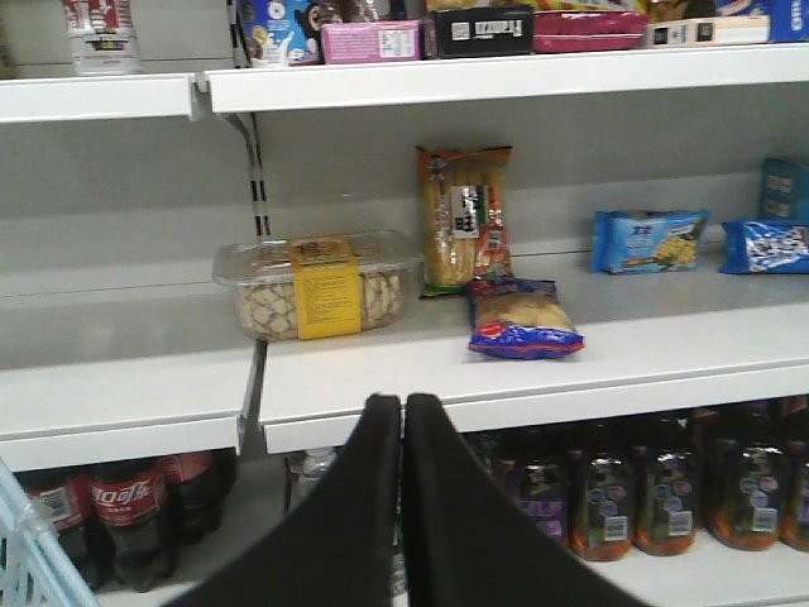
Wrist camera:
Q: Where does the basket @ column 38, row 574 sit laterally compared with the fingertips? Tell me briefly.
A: 19.8 cm left, approximately.
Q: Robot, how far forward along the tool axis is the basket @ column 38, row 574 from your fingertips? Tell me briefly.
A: 16.3 cm ahead.
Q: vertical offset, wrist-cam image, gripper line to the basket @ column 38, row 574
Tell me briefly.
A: A correction of 20.0 cm down.
